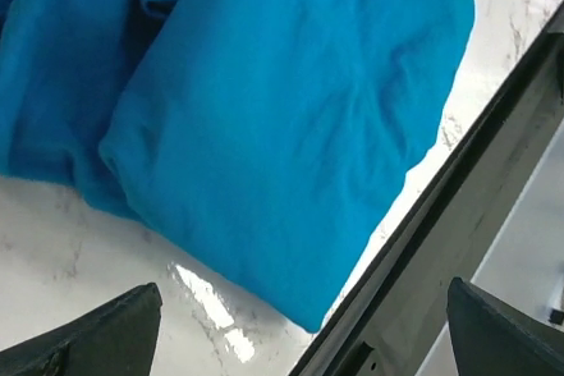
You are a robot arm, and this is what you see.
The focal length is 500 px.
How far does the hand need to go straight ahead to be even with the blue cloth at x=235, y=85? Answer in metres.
Around 0.055 m

